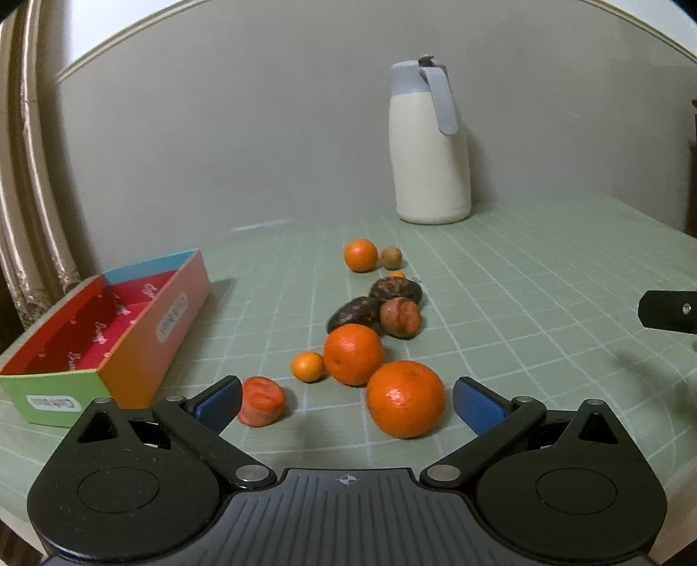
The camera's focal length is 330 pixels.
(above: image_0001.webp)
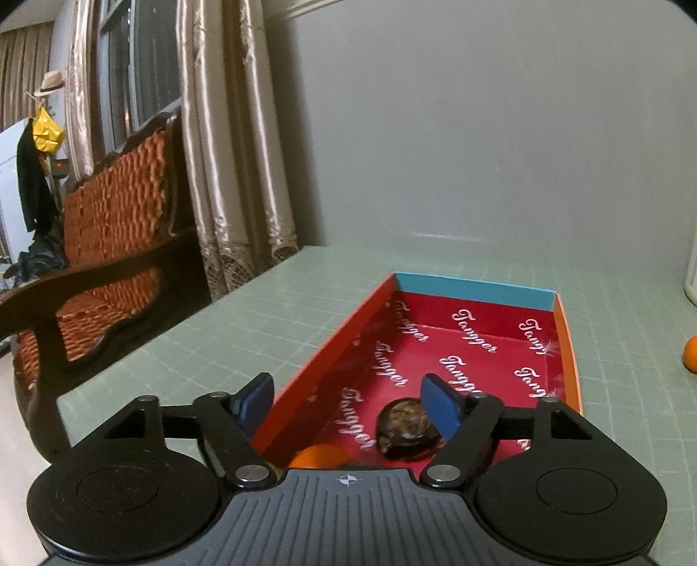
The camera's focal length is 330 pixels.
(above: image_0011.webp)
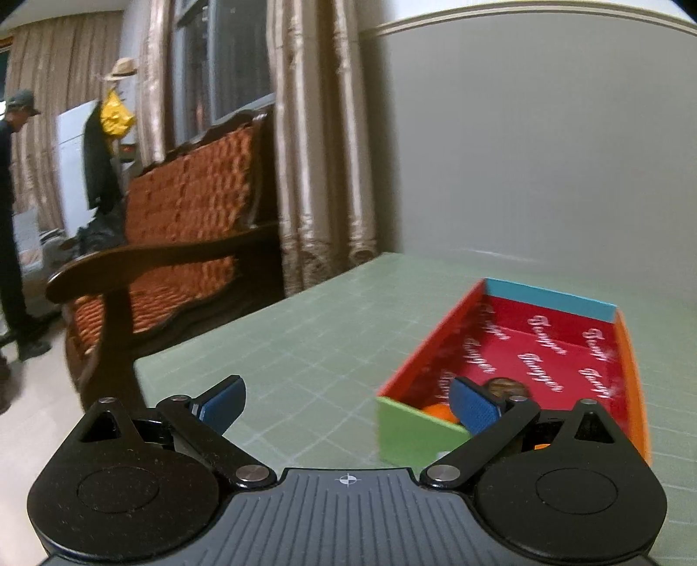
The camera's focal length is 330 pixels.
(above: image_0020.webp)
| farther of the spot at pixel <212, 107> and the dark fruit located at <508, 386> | The spot at pixel <212, 107>. |
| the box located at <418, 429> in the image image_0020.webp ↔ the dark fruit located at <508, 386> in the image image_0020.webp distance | 9.7 centimetres. |
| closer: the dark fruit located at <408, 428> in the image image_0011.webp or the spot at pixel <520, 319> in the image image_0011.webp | The dark fruit located at <408, 428> in the image image_0011.webp. |
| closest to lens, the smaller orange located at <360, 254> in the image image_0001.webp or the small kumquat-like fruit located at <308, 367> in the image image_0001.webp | The small kumquat-like fruit. |
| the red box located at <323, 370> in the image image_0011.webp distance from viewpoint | 22.4 centimetres. |
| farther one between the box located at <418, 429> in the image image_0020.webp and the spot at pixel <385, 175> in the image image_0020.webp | The spot at pixel <385, 175> in the image image_0020.webp. |
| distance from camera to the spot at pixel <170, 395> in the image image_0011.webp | 27.0 centimetres. |
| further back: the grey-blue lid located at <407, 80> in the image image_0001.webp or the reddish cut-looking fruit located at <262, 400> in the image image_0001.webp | The grey-blue lid. |
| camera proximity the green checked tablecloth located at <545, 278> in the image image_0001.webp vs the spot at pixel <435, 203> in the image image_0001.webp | The green checked tablecloth located at <545, 278> in the image image_0001.webp. |
